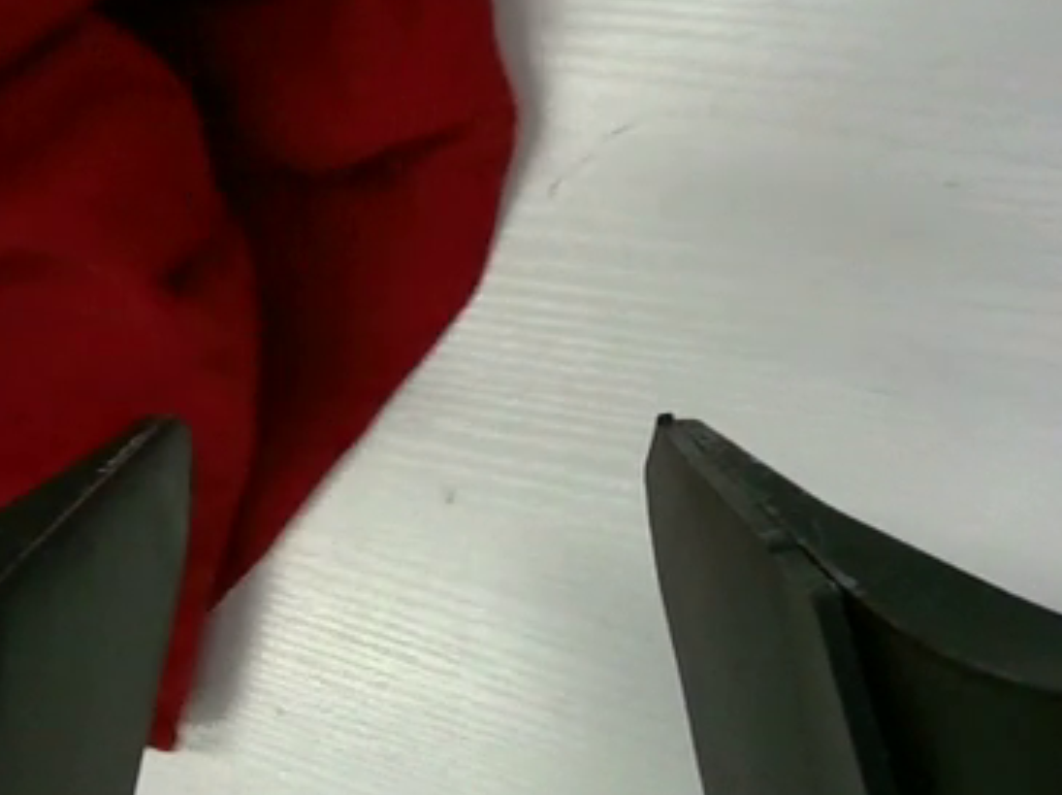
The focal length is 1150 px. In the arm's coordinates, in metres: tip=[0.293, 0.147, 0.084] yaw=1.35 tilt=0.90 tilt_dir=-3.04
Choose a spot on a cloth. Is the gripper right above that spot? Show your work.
Cloth: at (1, 82)
Going straight down, the gripper lands at: (585, 377)
Offset right in the image ≈ -0.089 m
Offset up in the image ≈ 0.055 m
Image right, in the arm's axes = (cos(yaw), sin(yaw)) = (cos(1.35), sin(1.35)) = (0.219, 0.976)
Image up, in the arm's axes = (-sin(yaw), cos(yaw)) = (-0.976, 0.219)
Move = offset right · image right + offset up · image up = -0.089 · (0.219, 0.976) + 0.055 · (-0.976, 0.219) = (-0.073, -0.075) m
New position = tip + move = (0.293, 0.147) + (-0.073, -0.075) = (0.220, 0.072) m
Length of the move = √((-0.073)² + (-0.075)²) = 0.105 m
Lined up (within 0.02 m)? 0.105 ≥ 0.02, so no
